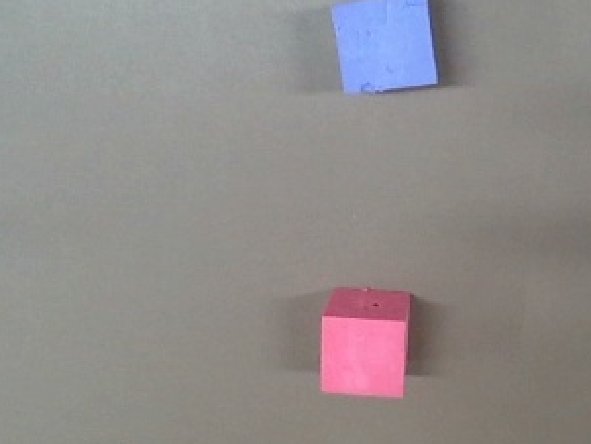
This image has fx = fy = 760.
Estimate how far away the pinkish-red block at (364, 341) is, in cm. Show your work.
Actual size ≈ 7.8 cm
Opposite edges: (361, 393), (368, 289)
Apparent size = √((368 - 361)² + (393 - 289)²) = 104 px
Depth = focal length × actual size / apparent size = 760 × 7.8 / 104 = 57.0 cm
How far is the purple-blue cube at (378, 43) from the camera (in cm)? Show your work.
Actual size ≈ 6.0 cm
Opposite edges: (338, 48), (430, 38)
Apparent size = √((430 - 338)² + (48 - 38)²) = 93 px
Depth = focal length × actual size / apparent size = 760 × 6.0 / 93 = 49.0 cm
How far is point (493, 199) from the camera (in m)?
0.571
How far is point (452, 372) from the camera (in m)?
0.604
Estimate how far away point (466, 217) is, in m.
0.575
